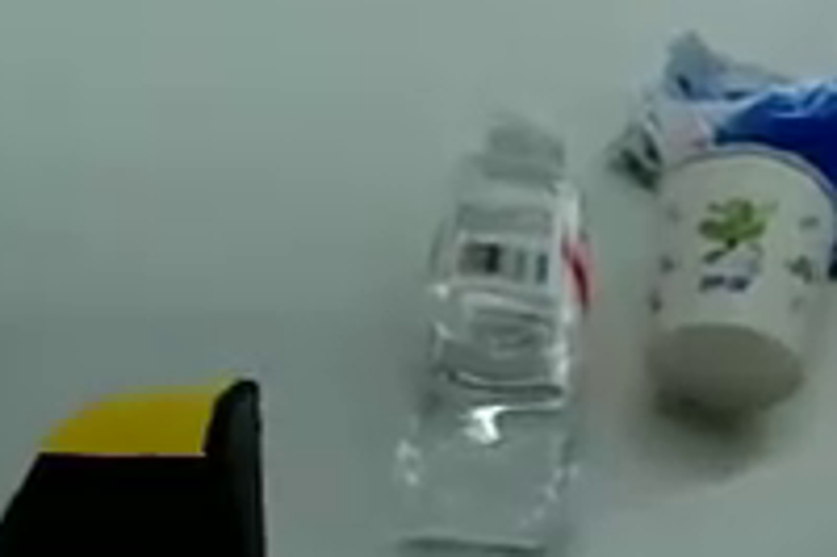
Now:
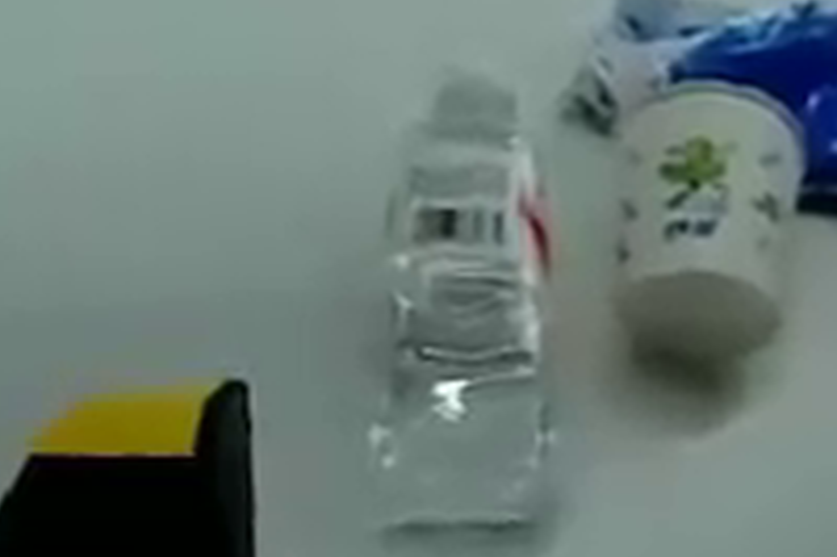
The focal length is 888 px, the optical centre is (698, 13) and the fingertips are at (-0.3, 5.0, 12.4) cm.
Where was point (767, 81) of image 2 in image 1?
[809, 149]
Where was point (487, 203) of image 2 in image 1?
[531, 243]
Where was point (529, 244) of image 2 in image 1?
[569, 285]
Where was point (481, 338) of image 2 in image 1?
[515, 370]
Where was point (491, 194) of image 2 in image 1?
[535, 235]
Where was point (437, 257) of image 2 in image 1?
[478, 290]
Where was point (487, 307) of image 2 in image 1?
[522, 341]
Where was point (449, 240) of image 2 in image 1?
[492, 275]
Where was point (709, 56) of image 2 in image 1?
[753, 120]
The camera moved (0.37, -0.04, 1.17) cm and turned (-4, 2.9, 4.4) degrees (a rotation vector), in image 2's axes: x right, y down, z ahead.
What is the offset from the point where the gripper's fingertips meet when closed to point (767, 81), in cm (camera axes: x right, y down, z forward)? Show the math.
Same point in image 1: (809, 149)
Lens distortion: small
With the camera's turn undone = (809, 149) rotated by (4, -2.9, -4.4) degrees = (771, 79)
Shift in x = 771 − 767 = 4 px, too small to triangulate
Estimated depth ≈ 38.5 cm
Right of the camera = (x − centre x) × depth ÷ focal length = (767 − 698) × 38.5 ÷ 888 = 3.0 cm
Down from the camera = (y − centre y) × depth ÷ focal length = (81 − 13) × 38.5 ÷ 888 = 2.9 cm
From the fingertips = (right, down, depth) − fingertips = (3.0, 2.9, 38.5) − (-0.3, 5.0, 12.4) = (3.3, -2.1, 26.1) cm
Between the fingers? no
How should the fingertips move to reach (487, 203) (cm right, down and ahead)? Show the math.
Same point in image 1: (531, 243)
Lens distortion: too large to triangulate
Estimated depth ≈ 26.8 cm
Right of the camera ≈ -6.6 cm
Down from the camera ≈ 5.9 cm
From the fingertips = (right, down, depth) − fingertips = (-6.6, 5.9, 26.8) − (-0.3, 5.0, 12.4) = (-6.3, 0.9, 14.4) cm
Between the fingers? no
